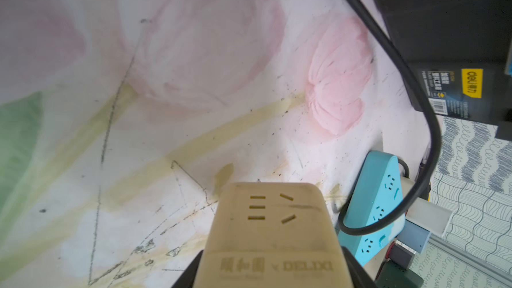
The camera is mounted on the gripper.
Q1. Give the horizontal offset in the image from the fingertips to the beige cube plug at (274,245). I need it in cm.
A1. Roughly 0.1 cm right.

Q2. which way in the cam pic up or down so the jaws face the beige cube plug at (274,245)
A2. Move up in the image.

